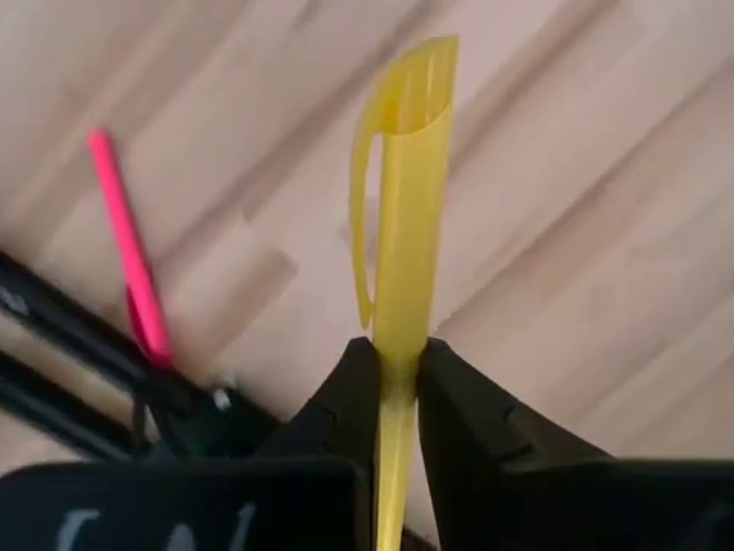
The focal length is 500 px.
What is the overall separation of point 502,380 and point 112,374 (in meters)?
0.253

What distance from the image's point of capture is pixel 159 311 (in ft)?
0.958

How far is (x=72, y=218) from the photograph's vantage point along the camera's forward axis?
0.266m

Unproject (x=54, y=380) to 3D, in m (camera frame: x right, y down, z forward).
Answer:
(-0.187, 0.063, 0.289)

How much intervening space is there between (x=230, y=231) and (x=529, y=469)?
0.251m

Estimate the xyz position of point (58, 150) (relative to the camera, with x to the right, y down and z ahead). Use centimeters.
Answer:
(-16.1, -6.5, 25.4)

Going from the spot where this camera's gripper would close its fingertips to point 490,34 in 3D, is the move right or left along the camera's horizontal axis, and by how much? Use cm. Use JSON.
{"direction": "right", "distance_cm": 5.8}

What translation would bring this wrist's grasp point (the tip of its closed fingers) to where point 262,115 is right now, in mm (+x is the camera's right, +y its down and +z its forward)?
(-64, -105, 154)

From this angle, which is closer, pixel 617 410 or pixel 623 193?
pixel 623 193

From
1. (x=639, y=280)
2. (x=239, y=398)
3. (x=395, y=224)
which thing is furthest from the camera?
(x=639, y=280)

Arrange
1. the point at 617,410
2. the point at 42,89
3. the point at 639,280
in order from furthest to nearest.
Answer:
the point at 617,410 > the point at 639,280 > the point at 42,89

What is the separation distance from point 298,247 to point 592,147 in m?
0.185

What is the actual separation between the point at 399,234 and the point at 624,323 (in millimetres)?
314

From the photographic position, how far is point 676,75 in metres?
0.289

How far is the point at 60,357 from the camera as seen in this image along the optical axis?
284mm

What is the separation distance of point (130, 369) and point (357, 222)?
15.9 centimetres

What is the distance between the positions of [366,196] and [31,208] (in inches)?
7.18

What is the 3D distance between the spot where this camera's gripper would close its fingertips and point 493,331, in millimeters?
237

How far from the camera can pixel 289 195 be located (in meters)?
0.281

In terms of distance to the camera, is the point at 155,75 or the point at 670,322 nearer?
the point at 155,75

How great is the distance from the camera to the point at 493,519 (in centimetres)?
6.1

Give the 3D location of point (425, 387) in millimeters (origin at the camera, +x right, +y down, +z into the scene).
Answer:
(10, 20, 89)

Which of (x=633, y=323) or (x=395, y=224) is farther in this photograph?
(x=633, y=323)

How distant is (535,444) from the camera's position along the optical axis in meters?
0.062

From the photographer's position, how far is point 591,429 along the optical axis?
377mm

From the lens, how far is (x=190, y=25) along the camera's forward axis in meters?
0.244

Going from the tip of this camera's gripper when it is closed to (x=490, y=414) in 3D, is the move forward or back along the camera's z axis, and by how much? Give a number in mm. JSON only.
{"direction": "back", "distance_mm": 39}
